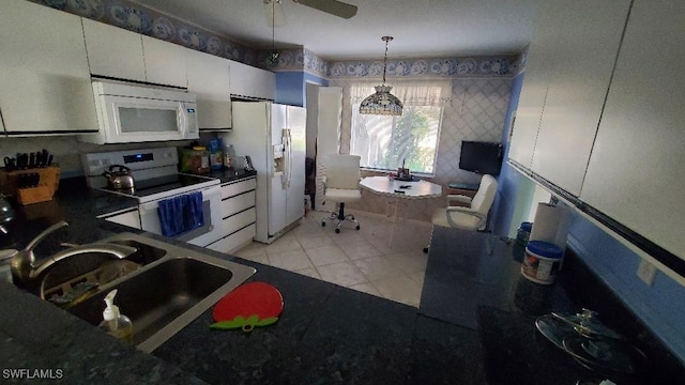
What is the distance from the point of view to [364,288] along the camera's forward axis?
8.72 feet

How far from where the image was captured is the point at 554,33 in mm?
1048

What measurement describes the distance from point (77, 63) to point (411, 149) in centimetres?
382

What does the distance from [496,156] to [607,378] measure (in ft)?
11.0

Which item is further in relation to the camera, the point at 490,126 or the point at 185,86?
the point at 490,126

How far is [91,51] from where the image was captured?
1.96 m

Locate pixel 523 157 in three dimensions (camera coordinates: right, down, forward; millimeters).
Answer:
(856, -164, 1312)

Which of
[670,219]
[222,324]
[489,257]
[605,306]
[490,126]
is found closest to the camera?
[670,219]

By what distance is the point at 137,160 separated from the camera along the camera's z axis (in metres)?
2.61

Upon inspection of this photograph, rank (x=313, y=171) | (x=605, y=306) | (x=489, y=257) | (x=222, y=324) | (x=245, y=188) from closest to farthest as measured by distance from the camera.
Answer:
(x=222, y=324)
(x=605, y=306)
(x=489, y=257)
(x=245, y=188)
(x=313, y=171)

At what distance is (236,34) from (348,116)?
1904mm

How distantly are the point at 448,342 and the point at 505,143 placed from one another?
11.3ft

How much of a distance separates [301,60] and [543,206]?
341 centimetres

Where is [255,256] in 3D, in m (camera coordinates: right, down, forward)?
(-0.99, 0.73, 3.17)

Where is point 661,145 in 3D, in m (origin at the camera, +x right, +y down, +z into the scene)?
(0.55, -0.08, 0.48)

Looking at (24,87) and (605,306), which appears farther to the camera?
(24,87)

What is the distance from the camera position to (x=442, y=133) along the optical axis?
4.09 meters

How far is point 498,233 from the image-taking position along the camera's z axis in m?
3.44

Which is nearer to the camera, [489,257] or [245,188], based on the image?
[489,257]

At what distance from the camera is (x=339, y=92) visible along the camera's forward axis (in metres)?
4.26

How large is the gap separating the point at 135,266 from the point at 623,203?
1654mm

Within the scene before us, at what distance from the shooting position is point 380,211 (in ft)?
15.1

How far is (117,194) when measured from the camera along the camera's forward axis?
7.15 feet
